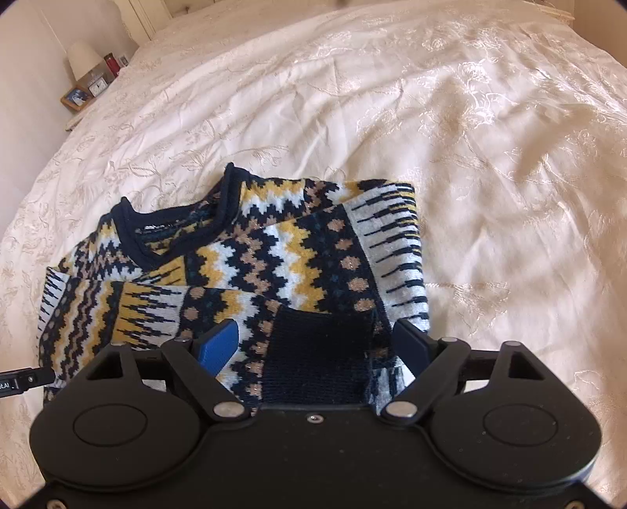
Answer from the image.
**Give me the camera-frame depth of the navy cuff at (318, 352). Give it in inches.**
6.6 inches.

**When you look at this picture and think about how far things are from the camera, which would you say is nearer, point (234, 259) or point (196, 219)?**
Point (234, 259).

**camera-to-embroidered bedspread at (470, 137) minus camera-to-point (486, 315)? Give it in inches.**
2.6 inches.

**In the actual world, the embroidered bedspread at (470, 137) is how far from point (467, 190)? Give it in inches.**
2.6 inches.

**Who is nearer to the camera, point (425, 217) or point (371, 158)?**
Point (425, 217).

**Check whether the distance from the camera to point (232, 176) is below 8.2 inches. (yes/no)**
No.

